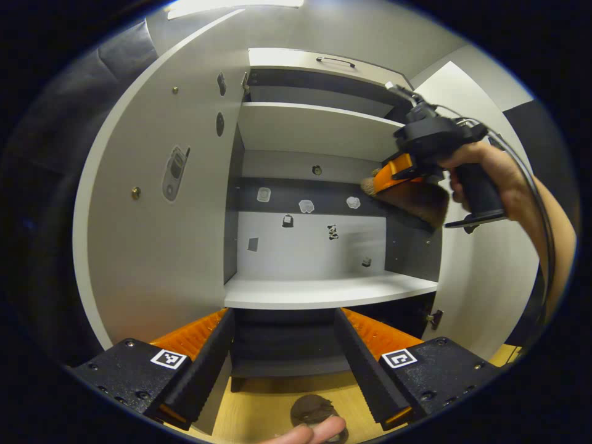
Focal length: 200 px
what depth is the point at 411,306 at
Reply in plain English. From the lens, the point at 411,306 is about 41.3 centimeters away.
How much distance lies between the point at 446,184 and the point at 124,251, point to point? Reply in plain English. The point at 124,251 lies at a distance from the point at 446,184 of about 50.6 centimeters.
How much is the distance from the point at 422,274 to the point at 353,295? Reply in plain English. A string stretched from the point at 422,274 to the point at 353,295 would measure 23.1 centimeters.
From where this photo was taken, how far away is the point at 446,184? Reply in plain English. The point at 446,184 sits 33.3 centimeters from the camera.
